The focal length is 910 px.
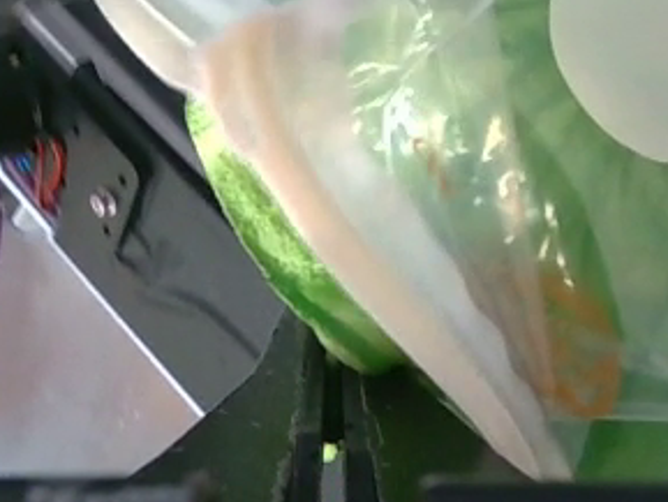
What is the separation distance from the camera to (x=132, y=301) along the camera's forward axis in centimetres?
51.7

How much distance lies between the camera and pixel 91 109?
0.469 metres

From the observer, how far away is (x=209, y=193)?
1.457 feet

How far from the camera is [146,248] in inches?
19.26

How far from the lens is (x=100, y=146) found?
0.473m

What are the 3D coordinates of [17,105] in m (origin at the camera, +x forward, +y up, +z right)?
(0.475, 0.077, -0.167)

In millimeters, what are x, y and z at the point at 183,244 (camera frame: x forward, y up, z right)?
(468, 4, -77)

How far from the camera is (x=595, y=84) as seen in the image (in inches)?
7.53

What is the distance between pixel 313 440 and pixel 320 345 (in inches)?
1.15

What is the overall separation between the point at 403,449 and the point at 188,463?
2.0cm

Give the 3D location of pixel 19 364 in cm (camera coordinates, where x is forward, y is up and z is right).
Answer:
(64.7, -8.0, -22.2)

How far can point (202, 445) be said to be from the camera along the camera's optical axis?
0.089 metres

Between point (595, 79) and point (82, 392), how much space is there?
485mm

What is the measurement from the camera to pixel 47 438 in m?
0.663

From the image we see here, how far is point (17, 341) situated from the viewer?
2.084 ft
